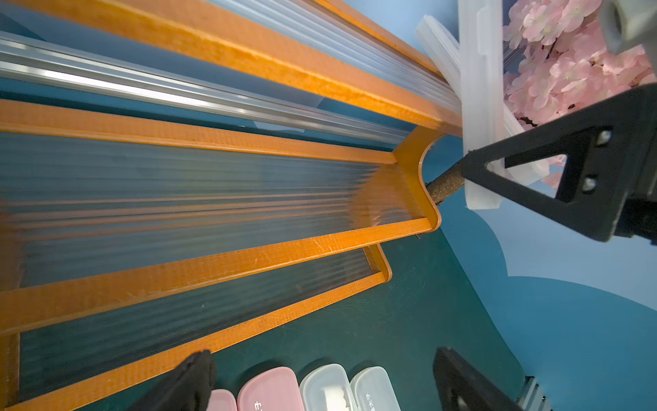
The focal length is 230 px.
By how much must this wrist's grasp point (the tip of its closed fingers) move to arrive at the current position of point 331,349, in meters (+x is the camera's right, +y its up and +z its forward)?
(0.011, -0.135, 0.261)

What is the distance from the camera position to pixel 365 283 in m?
0.423

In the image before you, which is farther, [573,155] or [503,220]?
[503,220]

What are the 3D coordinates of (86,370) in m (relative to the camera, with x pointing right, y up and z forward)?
(-0.223, -0.130, 0.214)

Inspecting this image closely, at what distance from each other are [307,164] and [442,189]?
0.437m

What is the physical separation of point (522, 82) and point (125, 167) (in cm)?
55.7

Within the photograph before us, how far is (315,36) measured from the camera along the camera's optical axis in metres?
0.127

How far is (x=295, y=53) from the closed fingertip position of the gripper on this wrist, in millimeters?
119

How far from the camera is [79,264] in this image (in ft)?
0.460

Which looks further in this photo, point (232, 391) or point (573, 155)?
point (232, 391)

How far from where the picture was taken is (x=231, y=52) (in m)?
0.081

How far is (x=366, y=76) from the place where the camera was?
13.0 cm

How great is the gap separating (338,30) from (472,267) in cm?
71.7

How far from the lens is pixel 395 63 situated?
187 mm

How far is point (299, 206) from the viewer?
9.86 inches

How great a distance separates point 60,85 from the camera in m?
0.256

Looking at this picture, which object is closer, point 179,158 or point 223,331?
point 179,158

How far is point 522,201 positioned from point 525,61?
41.4 centimetres

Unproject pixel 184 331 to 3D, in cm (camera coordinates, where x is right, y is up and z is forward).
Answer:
(-16.1, -11.8, 26.4)

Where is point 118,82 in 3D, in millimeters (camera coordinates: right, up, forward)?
(-251, 159, 280)

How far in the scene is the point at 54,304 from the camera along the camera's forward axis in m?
0.122

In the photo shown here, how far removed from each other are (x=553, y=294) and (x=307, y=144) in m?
0.690

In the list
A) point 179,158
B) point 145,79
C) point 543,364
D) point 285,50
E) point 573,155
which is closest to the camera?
point 285,50

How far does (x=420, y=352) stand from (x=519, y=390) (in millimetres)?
352

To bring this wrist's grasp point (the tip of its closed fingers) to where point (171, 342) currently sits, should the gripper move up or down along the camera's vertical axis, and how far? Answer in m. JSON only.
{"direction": "down", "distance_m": 0.075}

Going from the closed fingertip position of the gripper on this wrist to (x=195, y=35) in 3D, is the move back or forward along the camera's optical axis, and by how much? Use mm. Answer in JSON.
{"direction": "back", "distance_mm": 22}

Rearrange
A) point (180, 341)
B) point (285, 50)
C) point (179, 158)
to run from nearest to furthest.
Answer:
point (285, 50)
point (179, 158)
point (180, 341)
